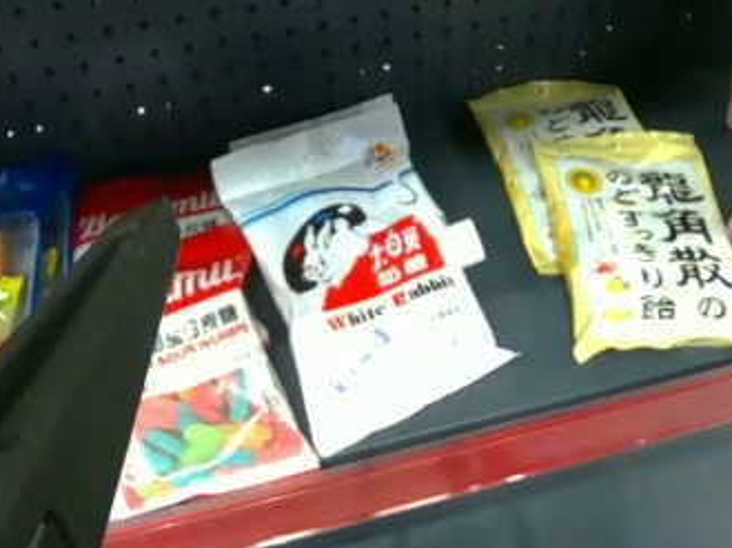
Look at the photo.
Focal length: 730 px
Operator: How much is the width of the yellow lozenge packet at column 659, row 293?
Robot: The yellow lozenge packet at column 659, row 293 is approximately 123 millimetres in width.
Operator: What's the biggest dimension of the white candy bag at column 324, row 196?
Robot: The longest measurement of the white candy bag at column 324, row 196 is around 210 millimetres.
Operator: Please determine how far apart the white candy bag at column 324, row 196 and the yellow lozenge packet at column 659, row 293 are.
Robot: A string stretched from the white candy bag at column 324, row 196 to the yellow lozenge packet at column 659, row 293 would measure 236 millimetres.
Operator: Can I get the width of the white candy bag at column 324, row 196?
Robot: The real width of the white candy bag at column 324, row 196 is roughly 124 millimetres.
